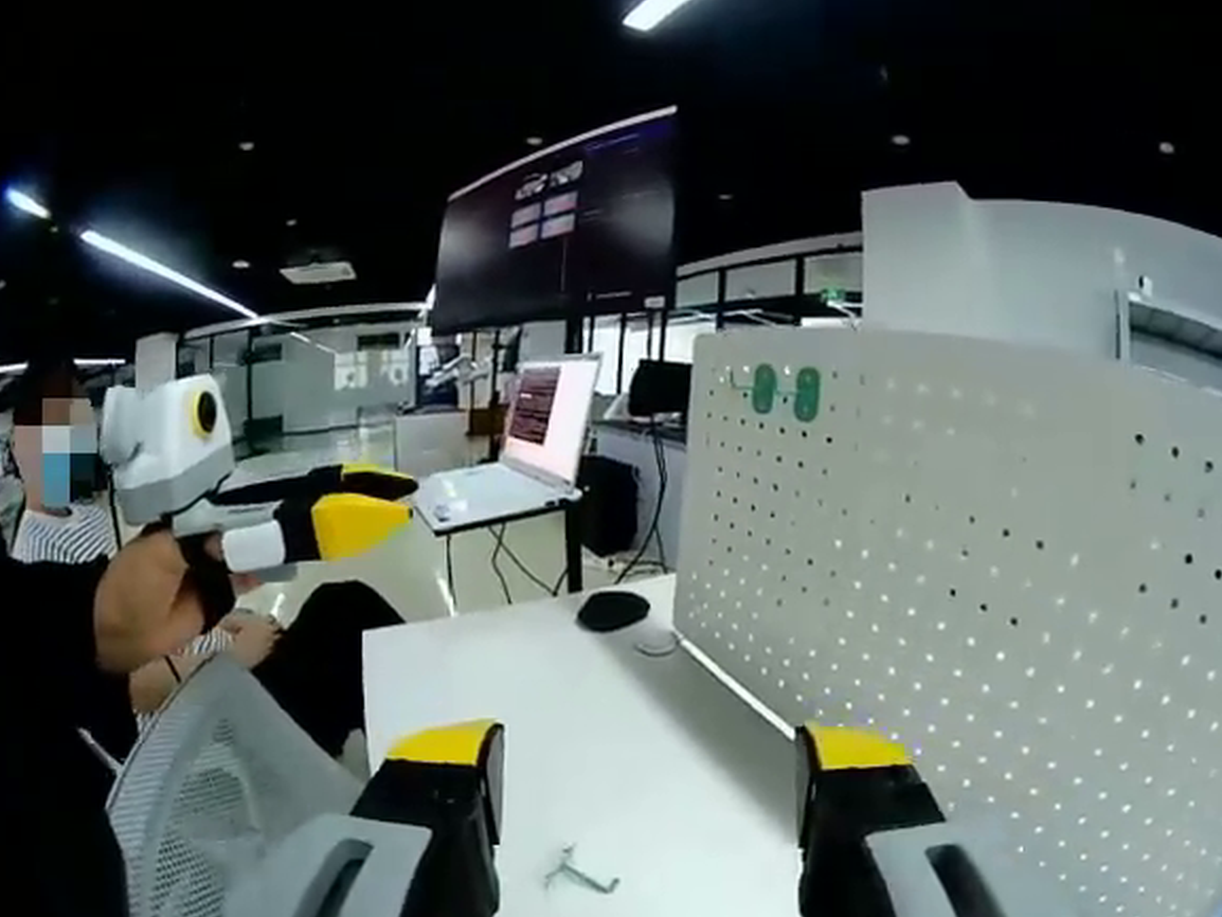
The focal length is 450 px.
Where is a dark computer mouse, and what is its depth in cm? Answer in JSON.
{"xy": [613, 610], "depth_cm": 60.0}
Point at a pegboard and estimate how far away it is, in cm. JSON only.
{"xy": [1009, 558], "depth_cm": 20.4}
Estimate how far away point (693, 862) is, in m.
0.25
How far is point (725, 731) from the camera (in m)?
0.40
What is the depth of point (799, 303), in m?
3.68
